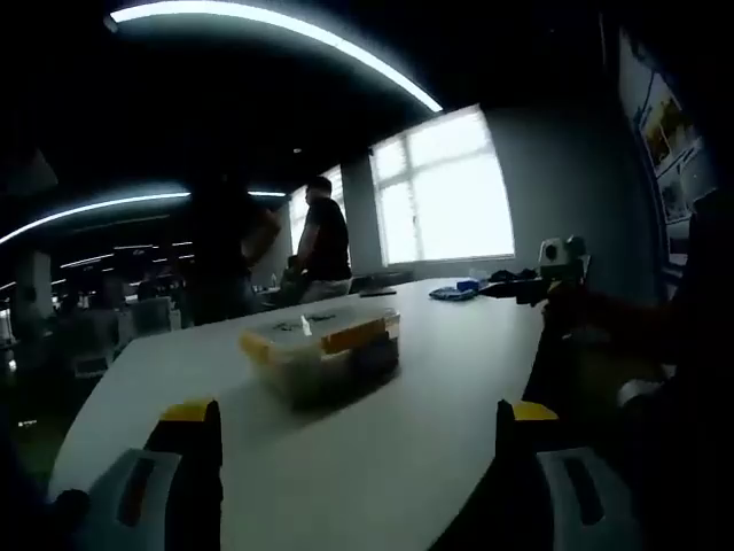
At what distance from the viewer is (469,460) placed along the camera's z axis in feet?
0.506

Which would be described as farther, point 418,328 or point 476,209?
point 476,209

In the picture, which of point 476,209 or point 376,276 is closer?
point 476,209

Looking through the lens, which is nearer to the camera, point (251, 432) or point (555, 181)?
point (251, 432)

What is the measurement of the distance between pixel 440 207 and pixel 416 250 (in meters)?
0.666

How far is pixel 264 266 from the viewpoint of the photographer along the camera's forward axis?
5.270 metres

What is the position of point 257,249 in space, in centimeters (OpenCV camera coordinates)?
(-62.6, -23.6, 132.6)

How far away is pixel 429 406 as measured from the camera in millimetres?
255

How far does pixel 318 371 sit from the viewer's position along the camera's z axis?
0.307 m

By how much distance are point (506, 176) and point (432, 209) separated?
1.024m

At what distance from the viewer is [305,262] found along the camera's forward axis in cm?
158.6

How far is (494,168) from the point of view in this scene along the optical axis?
2.088 meters

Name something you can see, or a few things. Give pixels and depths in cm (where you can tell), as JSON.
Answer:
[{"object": "bright window", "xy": [447, 189]}, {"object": "wide white tabletop", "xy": [379, 459], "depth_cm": 17.9}, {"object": "yellow-edged lid", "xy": [325, 350], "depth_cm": 31.4}]

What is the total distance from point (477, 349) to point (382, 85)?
3065mm

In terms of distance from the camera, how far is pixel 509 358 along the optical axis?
1.098 feet

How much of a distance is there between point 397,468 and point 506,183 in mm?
2687

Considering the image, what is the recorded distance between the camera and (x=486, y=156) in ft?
6.936

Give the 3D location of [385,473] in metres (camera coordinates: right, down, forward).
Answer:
(0.019, 0.154, 0.160)
